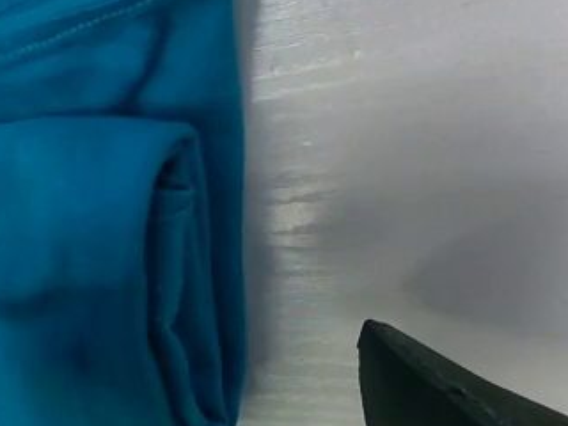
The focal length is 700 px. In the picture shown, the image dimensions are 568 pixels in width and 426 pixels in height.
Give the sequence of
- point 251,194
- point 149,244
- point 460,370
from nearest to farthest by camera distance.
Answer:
point 460,370
point 149,244
point 251,194

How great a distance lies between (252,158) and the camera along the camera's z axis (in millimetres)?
163

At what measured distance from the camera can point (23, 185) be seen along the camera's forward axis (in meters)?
0.141

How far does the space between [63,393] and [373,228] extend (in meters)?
0.079

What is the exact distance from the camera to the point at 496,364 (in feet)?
0.542

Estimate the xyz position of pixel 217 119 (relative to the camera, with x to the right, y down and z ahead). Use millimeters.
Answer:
(-15, -20, 156)

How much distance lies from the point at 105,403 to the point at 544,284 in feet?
0.321

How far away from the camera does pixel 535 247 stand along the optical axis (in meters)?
0.155

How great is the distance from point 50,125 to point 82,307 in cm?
4.0

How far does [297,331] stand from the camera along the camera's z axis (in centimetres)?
17.5

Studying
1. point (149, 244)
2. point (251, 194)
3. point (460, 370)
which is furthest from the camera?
point (251, 194)

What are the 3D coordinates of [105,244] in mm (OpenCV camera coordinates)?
(-36, 6, 137)

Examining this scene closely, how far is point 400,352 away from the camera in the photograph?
0.418 feet

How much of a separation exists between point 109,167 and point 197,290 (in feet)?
0.111

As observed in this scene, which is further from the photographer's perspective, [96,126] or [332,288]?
[332,288]

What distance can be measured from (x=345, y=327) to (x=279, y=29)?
7.1 cm

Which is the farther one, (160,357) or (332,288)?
(332,288)

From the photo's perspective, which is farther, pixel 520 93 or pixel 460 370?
pixel 520 93

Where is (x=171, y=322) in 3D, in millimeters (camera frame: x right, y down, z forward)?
(-24, 23, 147)

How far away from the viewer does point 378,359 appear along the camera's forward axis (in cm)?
13.9

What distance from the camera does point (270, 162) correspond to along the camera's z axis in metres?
0.162

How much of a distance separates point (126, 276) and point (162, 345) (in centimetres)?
1.8

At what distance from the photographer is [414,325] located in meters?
0.167
